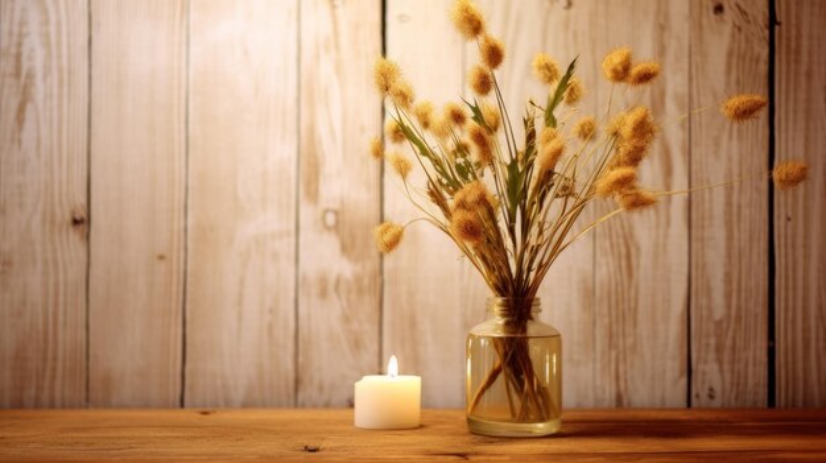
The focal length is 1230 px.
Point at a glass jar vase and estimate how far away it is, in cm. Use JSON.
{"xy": [513, 372], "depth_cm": 123.7}
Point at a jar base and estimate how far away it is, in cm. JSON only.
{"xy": [512, 428], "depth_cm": 124.4}
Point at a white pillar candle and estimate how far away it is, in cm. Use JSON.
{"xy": [388, 400], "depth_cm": 129.0}
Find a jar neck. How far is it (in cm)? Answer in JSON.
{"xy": [513, 308], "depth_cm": 124.6}
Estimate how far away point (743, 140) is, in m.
1.490
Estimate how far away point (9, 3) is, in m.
1.482
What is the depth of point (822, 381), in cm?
148.2
